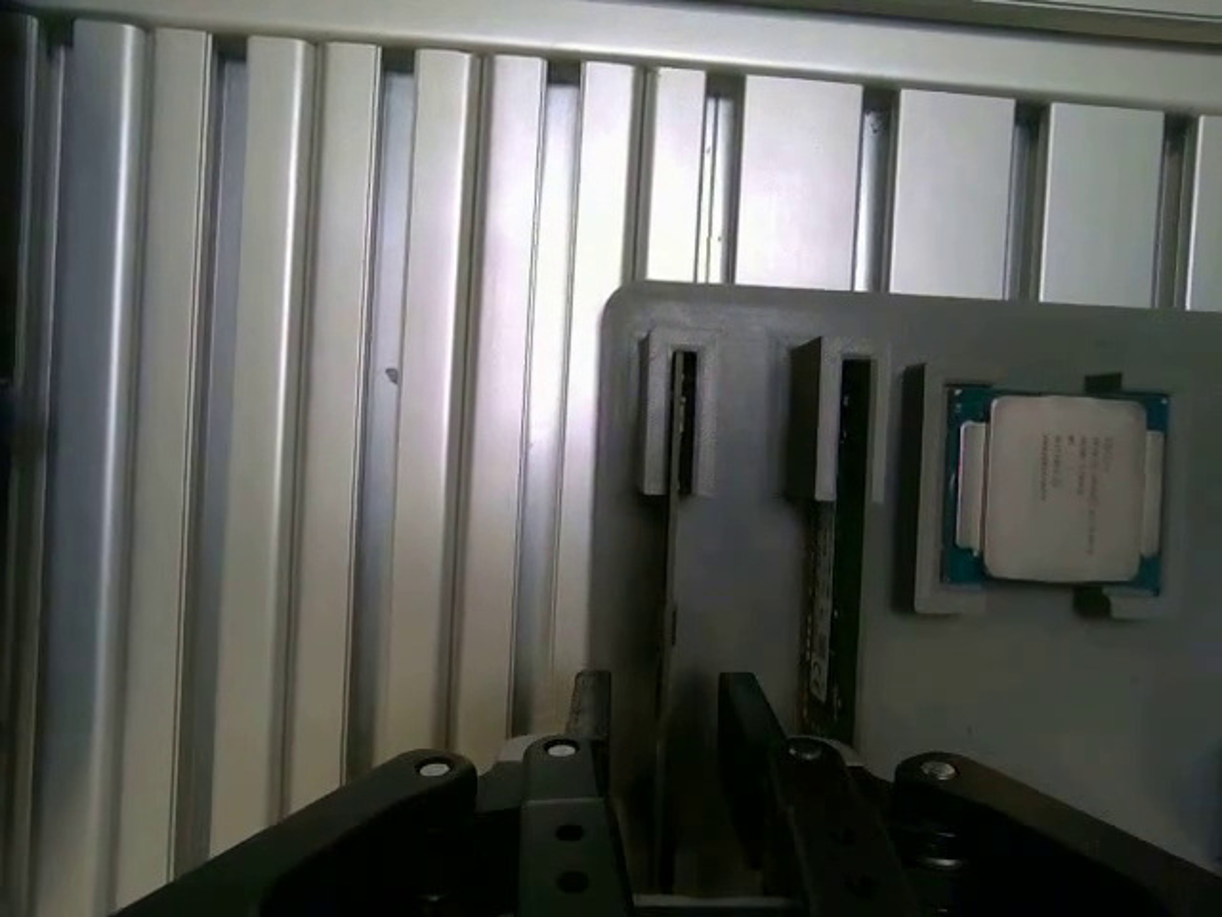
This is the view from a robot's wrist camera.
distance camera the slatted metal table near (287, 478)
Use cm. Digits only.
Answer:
18.5
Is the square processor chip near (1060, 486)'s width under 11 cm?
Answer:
Yes
